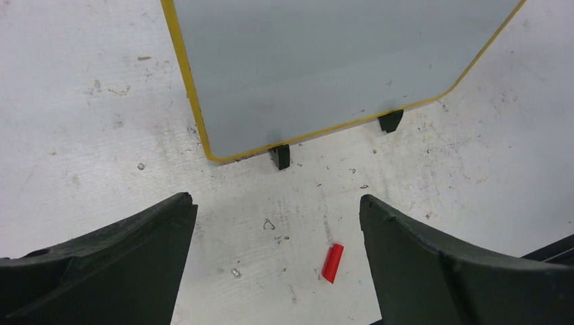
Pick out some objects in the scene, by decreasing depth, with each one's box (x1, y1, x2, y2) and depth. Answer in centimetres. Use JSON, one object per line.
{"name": "black plastic clip", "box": [378, 110, 403, 133], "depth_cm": 33.9}
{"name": "red cylindrical stick", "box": [322, 243, 344, 284], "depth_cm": 32.3}
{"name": "black plastic clip", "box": [269, 144, 290, 171], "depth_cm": 29.8}

